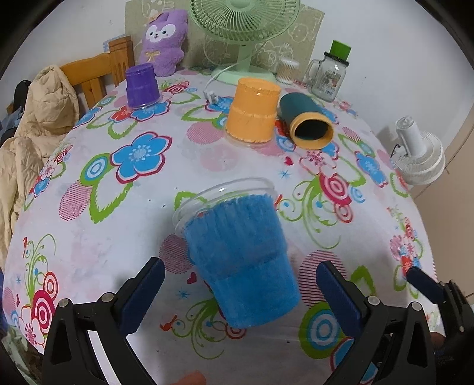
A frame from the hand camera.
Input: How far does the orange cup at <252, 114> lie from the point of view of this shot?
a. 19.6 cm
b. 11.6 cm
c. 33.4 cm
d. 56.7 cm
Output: a
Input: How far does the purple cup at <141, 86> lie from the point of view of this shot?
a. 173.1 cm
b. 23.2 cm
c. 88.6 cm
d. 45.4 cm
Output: b
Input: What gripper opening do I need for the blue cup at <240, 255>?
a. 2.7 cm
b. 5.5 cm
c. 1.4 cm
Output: b
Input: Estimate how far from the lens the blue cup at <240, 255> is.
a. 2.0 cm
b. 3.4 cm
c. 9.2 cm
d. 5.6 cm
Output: c
